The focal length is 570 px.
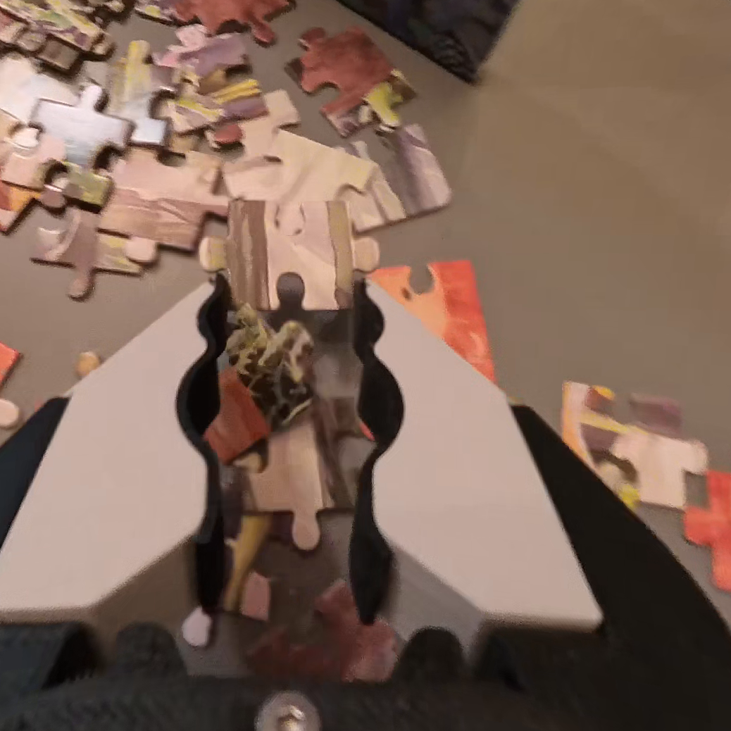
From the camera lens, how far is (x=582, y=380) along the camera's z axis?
180 millimetres

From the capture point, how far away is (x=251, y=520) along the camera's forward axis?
6.07 inches

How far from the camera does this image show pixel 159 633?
0.06 meters

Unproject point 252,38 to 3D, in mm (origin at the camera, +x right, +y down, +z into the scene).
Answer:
(-42, -116, 191)

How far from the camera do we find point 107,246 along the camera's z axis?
0.537 ft

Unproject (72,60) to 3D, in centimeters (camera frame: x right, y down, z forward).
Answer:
(-10.0, -10.3, 17.4)

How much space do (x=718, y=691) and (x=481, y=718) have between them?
0.03 m

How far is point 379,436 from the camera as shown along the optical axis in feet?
0.37

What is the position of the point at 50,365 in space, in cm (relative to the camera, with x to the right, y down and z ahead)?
(-9.3, 0.0, 15.4)

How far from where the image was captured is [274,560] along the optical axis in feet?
0.50

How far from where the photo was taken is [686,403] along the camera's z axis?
0.602ft

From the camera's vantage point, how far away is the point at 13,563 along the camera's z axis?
64 millimetres

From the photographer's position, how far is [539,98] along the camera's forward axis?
20.2 cm

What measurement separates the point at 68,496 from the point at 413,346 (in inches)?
2.50
